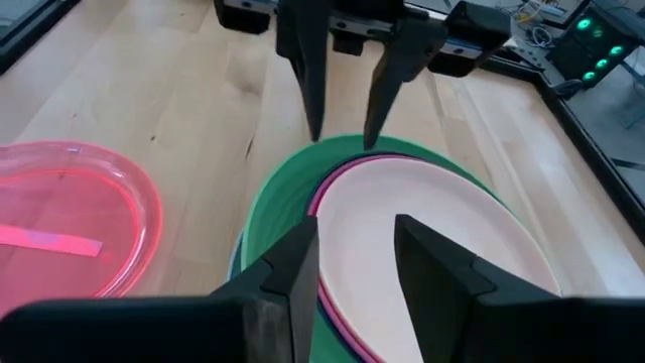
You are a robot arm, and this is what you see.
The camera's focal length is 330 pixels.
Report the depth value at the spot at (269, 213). Looks like 238 millimeters.
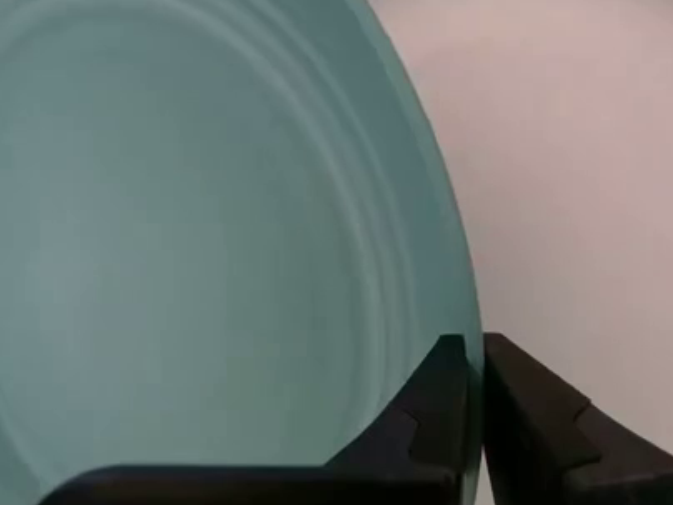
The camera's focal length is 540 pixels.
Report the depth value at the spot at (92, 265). Looks like 164 millimeters.
